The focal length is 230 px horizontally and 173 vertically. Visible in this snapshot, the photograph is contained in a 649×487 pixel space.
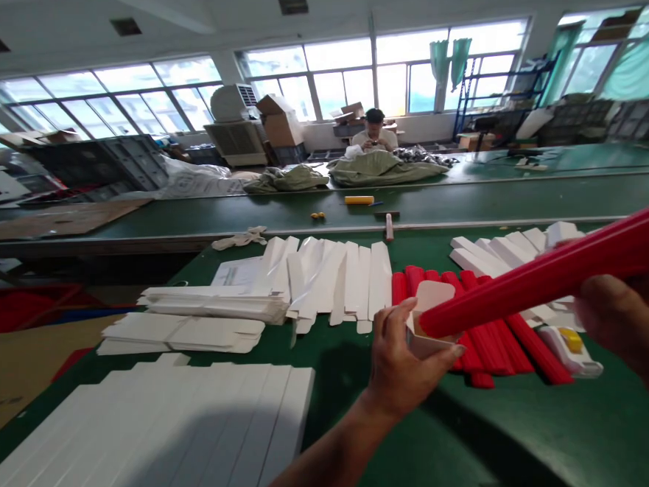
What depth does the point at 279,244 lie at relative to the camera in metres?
0.97

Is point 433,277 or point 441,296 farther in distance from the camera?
point 433,277

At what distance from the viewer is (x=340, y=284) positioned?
691mm

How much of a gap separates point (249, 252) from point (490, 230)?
1.06 meters

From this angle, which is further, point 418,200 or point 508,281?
point 418,200

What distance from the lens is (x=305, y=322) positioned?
1.882 ft

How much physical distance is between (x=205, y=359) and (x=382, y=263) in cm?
56.9

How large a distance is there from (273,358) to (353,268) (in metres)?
0.37

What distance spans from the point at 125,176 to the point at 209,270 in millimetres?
2517

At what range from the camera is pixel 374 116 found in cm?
193.9

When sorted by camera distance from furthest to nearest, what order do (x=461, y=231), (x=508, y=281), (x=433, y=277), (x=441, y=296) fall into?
(x=461, y=231) → (x=433, y=277) → (x=441, y=296) → (x=508, y=281)

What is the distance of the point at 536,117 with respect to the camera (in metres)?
4.62

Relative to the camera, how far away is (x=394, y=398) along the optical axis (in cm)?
22.0

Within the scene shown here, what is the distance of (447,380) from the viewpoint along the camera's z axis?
0.45 metres

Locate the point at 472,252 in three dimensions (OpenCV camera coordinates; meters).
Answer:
(0.504, 0.042, 0.694)

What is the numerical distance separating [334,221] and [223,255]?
1.765 ft

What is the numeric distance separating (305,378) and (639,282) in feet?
1.80

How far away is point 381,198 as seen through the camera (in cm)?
135.7

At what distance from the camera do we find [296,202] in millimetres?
1583

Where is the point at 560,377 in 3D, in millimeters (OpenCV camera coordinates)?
(450, 340, 370)

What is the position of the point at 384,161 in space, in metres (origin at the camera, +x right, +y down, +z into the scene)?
(0.433, -0.776, 1.527)

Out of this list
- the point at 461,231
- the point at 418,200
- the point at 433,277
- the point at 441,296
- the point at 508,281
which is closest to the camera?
the point at 508,281
